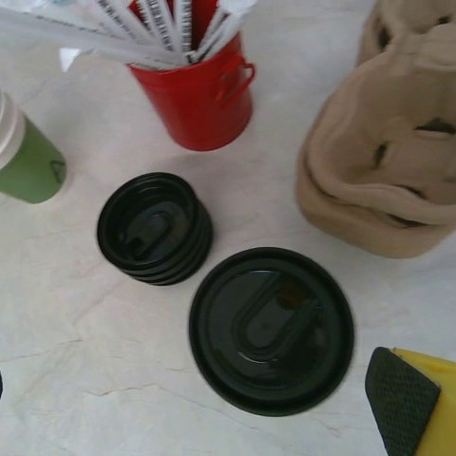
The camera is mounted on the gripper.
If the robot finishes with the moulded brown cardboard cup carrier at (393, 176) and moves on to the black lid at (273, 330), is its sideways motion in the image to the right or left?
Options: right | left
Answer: left
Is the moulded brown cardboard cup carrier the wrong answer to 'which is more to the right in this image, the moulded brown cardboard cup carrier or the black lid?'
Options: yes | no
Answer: no
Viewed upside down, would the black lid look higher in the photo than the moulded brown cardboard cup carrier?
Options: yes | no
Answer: yes
